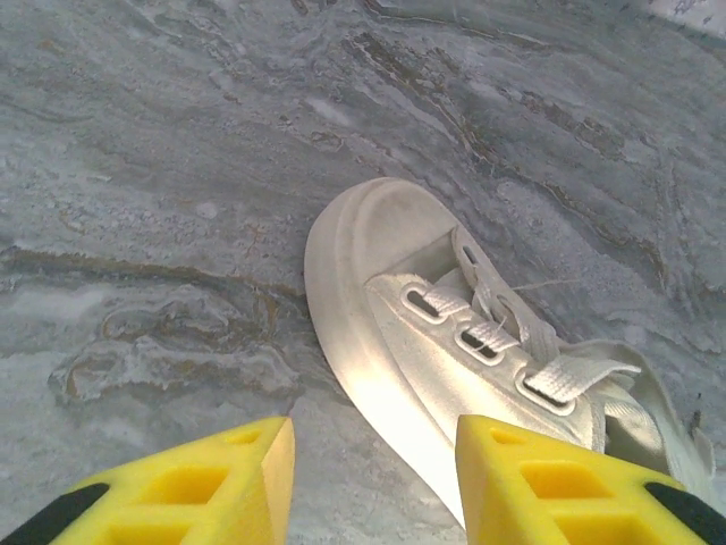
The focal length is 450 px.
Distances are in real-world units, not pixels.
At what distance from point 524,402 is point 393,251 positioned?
0.290ft

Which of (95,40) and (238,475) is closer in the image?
(238,475)

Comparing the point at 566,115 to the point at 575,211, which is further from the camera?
the point at 566,115

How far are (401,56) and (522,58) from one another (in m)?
0.142

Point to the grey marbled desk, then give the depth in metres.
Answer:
[158, 160], 0.241 metres

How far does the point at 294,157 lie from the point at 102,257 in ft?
0.401

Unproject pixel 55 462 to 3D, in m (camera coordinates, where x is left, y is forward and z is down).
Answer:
(0.124, 0.174, 0.075)

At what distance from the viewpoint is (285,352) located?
0.740 feet

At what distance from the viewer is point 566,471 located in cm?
7.1

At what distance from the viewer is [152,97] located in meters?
0.256

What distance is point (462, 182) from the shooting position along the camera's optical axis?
323 millimetres

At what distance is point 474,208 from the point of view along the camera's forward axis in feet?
1.039

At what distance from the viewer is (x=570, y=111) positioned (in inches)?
16.38

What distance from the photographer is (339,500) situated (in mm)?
207

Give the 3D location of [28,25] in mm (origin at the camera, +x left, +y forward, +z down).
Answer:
(188, 244, -137)

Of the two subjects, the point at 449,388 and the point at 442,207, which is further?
the point at 442,207

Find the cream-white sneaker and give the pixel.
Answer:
(453, 329)

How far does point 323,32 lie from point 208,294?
22.6 cm

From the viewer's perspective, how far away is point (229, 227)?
241 millimetres
